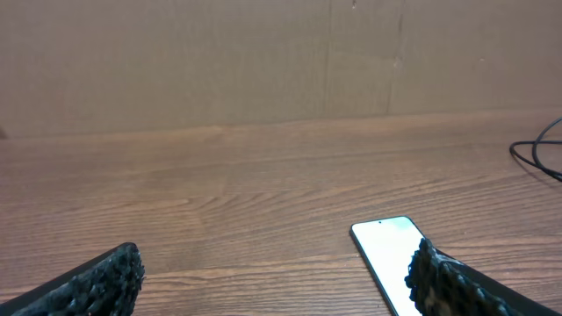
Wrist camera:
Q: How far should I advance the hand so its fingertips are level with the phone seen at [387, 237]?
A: 6.9 inches
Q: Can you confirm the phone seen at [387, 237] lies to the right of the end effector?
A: Yes
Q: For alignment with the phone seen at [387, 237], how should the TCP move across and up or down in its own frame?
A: Right 4.7 inches, then down 5.7 inches
